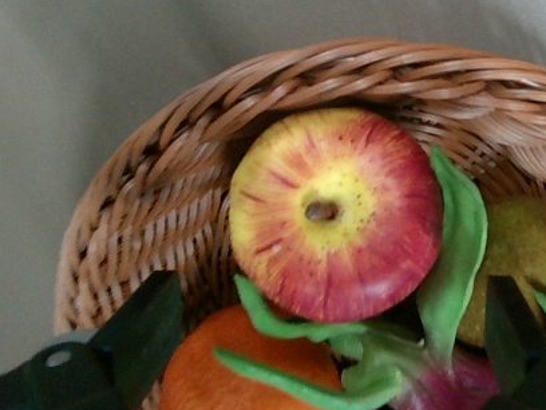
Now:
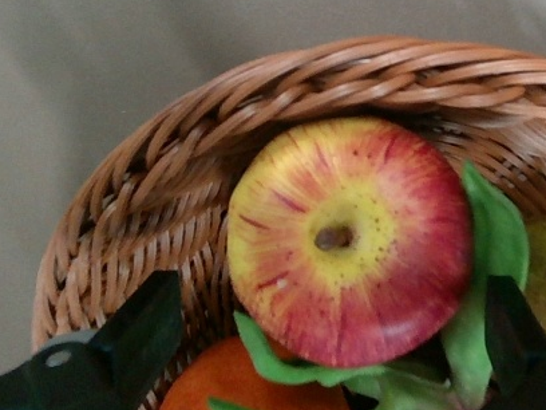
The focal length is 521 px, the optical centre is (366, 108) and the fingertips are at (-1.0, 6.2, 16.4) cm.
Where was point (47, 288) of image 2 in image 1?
[70, 256]
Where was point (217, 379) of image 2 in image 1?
[218, 340]
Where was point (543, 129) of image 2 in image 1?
[505, 119]
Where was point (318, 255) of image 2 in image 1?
[308, 225]
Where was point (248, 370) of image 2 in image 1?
[245, 331]
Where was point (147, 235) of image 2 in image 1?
[158, 211]
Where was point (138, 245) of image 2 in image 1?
[149, 221]
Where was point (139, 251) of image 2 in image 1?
[150, 226]
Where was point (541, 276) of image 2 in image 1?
[503, 248]
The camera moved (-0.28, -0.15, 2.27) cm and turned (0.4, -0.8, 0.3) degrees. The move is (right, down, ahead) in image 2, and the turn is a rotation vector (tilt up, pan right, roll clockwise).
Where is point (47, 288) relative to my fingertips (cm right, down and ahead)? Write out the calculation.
In image 1: (70, 256)
Lens distortion: small
With the camera's turn undone = (70, 256) rotated by (-0.4, 0.8, -0.3) degrees = (80, 260)
Parallax in x = 80 − 47 = 33 px
Pixels from centre = 80 − 366 = -286 px
Depth = (focal length × move right − pixels from centre × move ahead) / parallax = (521 × (-0.28) − (-286) × 2.27) / 33 = (-145.88 − (-649.22)) / 33 = 503.34 / 33 = 15.3 cm
Right of the camera = (x − centre x) × depth / focal length = (47 − 366) × 15.3 / 521 = -9.4 cm
Down from the camera = (y − centre y) × depth / focal length = (288 − 108) × 15.3 / 521 = 5.3 cm
Offset = (right, down, depth) − fingertips = (-9.4, 5.3, 15.3) − (-1.0, 6.2, 16.4) = (-8.4, -0.9, -1.1) cm
Would closing now pinch that exact spot? no
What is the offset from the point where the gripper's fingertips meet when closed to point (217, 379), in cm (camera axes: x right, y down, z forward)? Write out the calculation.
In image 1: (218, 340)
Lens distortion: small
With the camera's turn undone = (218, 340) rotated by (-0.4, 0.8, -0.3) degrees = (227, 344)
Parallax in y = 344 − 379 = -35 px
Pixels from centre = 344 − 108 = 236 px
Depth = (focal length × move down − pixels from centre × move ahead) / parallax = (521 × (-0.15) − 236 × 2.27) / (-35) = (-78.15 − 535.72) / (-35) = -613.87 / (-35) = 17.5 cm
Right of the camera = (x − centre x) × depth / focal length = (217 − 366) × 17.5 / 521 = -5.0 cm
Down from the camera = (y − centre y) × depth / focal length = (379 − 108) × 17.5 / 521 = 9.1 cm
Offset = (right, down, depth) − fingertips = (-5.0, 9.1, 17.5) − (-1.0, 6.2, 16.4) = (-4.0, 2.9, 1.1) cm
Would closing now pinch that exact spot? no
